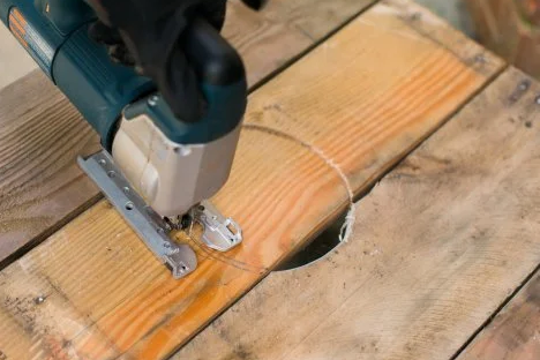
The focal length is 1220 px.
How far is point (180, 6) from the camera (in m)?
0.681
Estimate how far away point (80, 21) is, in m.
0.792
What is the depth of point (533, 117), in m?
0.909
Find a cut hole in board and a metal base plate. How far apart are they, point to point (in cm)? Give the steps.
Cut hole in board: at (315, 247), depth ~ 91.4 cm
Metal base plate: at (155, 223), depth ~ 82.2 cm
Offset in the image plane ~ 12.0 cm
Depth offset = 91.4 - 82.2 = 9.2 cm
Distance = sqrt(offset in the image plane**2 + depth offset**2) = sqrt(12.0**2 + 9.2**2) = 15.1 cm
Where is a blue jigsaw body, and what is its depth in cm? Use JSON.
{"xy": [92, 67], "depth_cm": 77.6}
